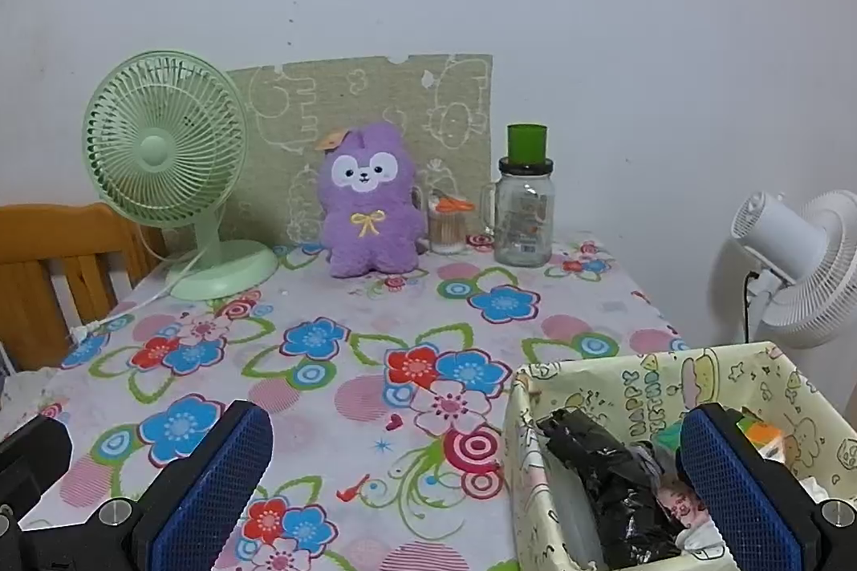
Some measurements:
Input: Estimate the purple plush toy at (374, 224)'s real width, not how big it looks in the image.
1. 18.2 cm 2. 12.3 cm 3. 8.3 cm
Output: 2. 12.3 cm
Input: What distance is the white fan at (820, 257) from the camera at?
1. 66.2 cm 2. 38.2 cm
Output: 1. 66.2 cm
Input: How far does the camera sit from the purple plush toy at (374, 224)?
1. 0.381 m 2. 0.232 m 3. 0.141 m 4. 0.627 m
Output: 4. 0.627 m
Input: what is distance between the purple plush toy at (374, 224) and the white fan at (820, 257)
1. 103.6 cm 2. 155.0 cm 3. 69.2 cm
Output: 3. 69.2 cm
